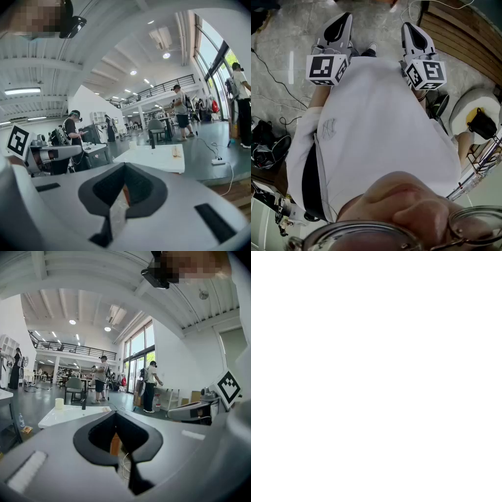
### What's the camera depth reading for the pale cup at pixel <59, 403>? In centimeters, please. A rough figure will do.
53

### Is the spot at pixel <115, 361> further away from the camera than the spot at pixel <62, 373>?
Yes

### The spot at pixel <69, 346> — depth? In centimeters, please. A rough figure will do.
551

